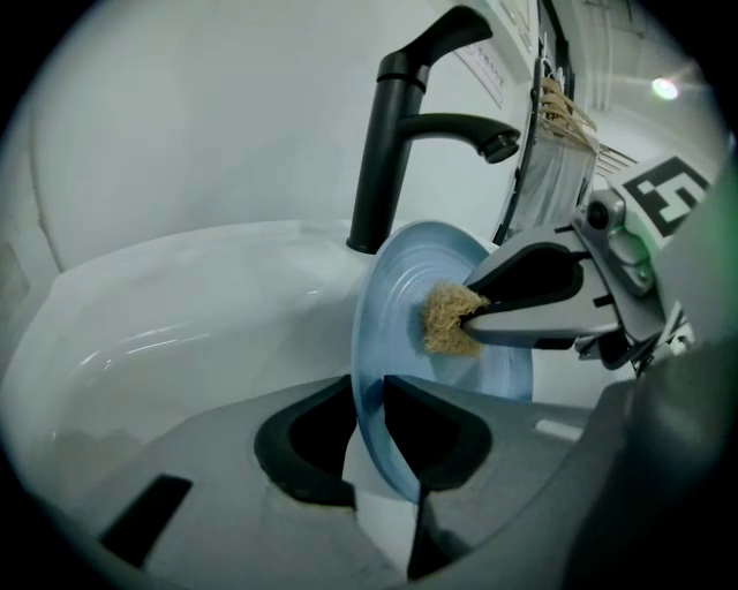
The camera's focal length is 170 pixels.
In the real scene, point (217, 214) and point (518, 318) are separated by 11.6 inches, point to point.
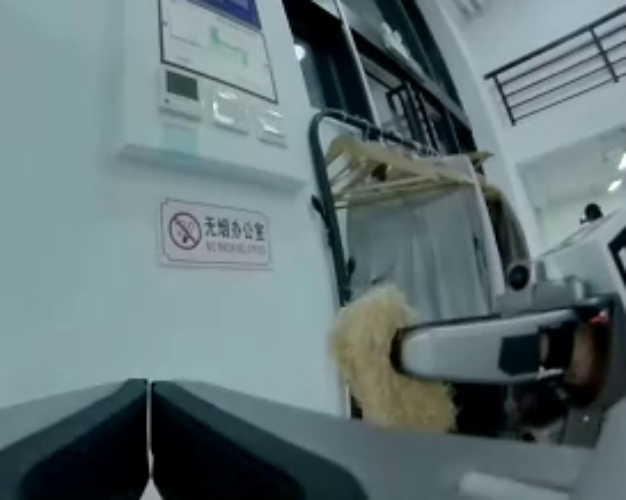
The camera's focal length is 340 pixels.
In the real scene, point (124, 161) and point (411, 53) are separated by 146.6 inches, point to point.
